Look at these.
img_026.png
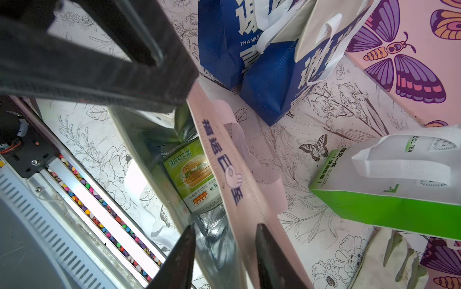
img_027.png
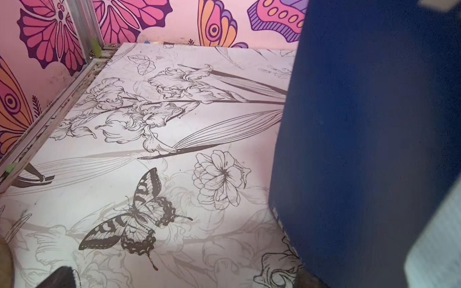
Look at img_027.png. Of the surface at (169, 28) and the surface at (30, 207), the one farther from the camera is the surface at (169, 28).
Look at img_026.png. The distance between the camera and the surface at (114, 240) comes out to 0.326 meters.
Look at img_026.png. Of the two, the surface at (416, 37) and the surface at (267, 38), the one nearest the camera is the surface at (267, 38).
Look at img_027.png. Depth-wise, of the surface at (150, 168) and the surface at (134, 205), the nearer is the surface at (134, 205).
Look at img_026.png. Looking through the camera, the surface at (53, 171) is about 0.329 meters away.
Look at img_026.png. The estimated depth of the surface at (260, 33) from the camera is 0.314 meters.
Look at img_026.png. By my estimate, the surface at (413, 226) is 0.259 meters from the camera.
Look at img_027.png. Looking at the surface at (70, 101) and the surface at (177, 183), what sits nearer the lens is the surface at (177, 183).
